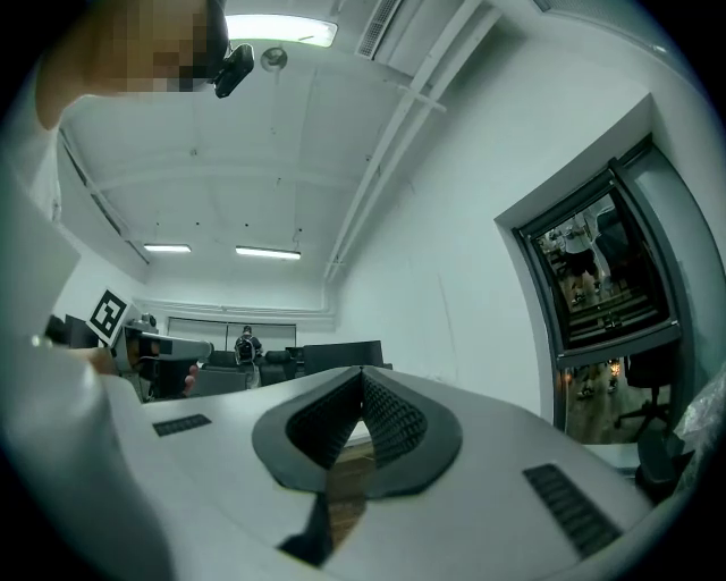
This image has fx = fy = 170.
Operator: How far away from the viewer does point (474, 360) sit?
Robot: 0.94 m
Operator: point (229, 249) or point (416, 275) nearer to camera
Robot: point (416, 275)
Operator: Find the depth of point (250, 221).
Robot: 2.84 m
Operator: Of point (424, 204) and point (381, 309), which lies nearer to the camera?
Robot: point (424, 204)
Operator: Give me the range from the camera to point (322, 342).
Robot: 4.30 m
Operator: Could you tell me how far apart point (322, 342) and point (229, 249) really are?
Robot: 3.23 m
